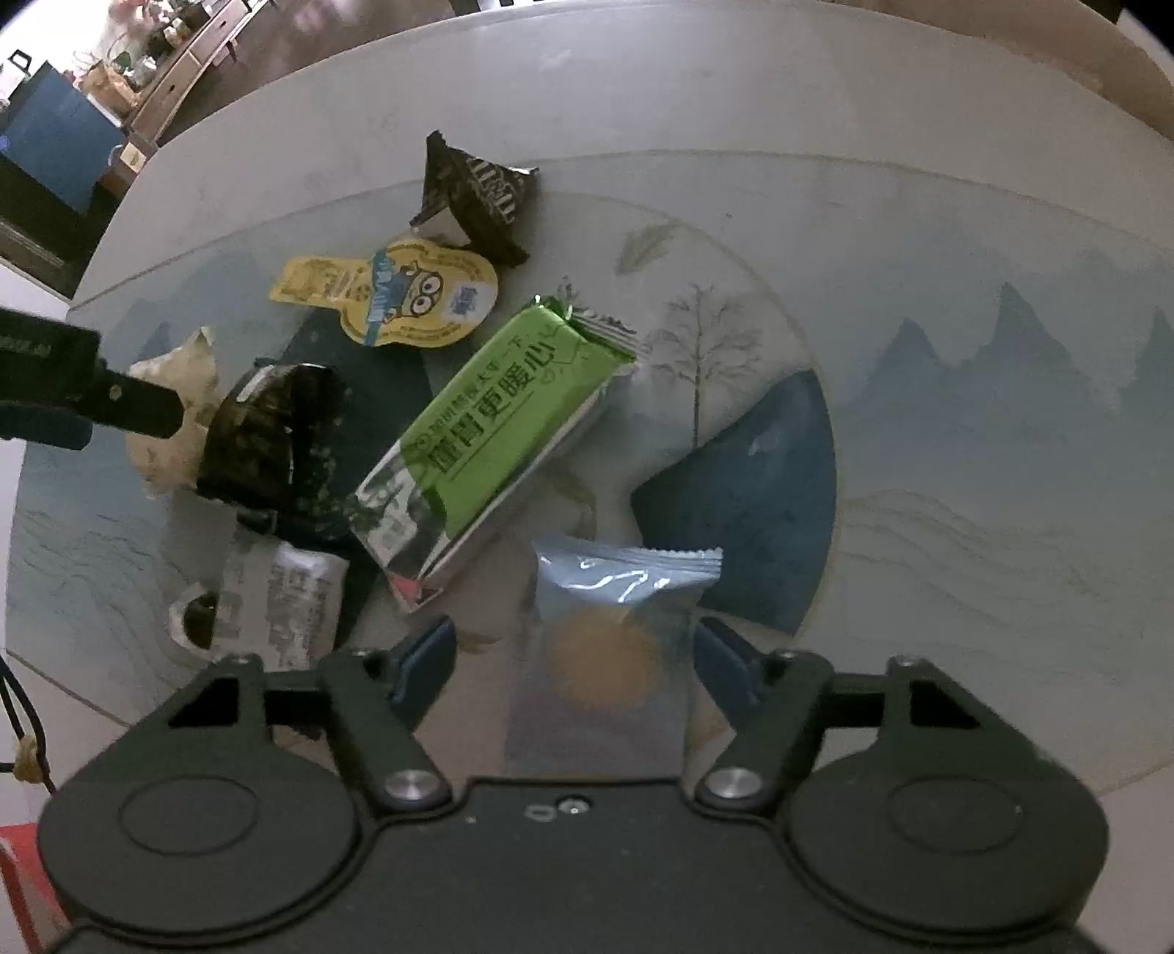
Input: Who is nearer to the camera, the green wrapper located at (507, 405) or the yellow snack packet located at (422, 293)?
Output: The green wrapper.
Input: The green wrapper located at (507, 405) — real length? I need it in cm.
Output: Approximately 11.4 cm.
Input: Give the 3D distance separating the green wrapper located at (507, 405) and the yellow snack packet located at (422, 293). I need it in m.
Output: Approximately 0.072 m.
